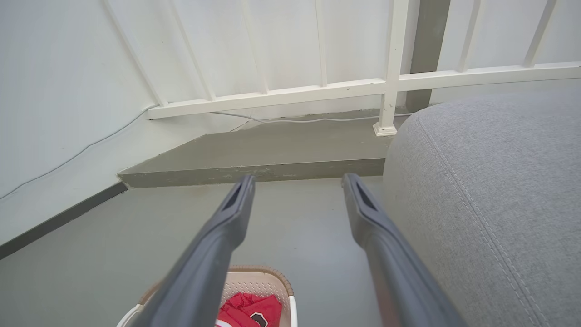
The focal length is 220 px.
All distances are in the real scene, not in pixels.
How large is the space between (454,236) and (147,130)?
0.982 meters

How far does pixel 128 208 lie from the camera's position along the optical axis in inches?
31.76

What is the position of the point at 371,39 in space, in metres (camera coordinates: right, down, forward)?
(0.296, -0.457, 0.809)

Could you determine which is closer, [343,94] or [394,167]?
[394,167]

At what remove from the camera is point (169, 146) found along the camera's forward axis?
93.7 centimetres

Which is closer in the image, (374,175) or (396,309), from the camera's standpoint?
(396,309)

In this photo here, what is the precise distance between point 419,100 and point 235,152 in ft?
2.446

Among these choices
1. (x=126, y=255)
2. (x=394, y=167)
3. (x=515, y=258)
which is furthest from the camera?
(x=126, y=255)

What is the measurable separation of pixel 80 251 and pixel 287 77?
0.951 m

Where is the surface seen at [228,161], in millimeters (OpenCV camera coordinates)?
(-222, -7, 806)

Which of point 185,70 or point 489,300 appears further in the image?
point 185,70

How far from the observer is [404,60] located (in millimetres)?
878

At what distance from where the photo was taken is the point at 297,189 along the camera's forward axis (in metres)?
0.736

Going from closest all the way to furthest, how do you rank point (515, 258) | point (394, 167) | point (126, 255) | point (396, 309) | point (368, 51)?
point (396, 309) → point (515, 258) → point (394, 167) → point (126, 255) → point (368, 51)

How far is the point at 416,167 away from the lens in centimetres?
33.1

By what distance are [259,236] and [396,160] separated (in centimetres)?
40.9

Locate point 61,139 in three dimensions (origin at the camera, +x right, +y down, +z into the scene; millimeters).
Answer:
(-758, -80, 706)

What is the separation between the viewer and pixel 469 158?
27.1 centimetres

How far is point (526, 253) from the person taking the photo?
17.9 centimetres

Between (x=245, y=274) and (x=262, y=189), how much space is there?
0.370 metres

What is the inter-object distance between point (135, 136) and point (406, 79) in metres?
0.971

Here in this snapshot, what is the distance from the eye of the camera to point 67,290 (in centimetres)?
58.4

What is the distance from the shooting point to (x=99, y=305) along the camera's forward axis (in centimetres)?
53.5
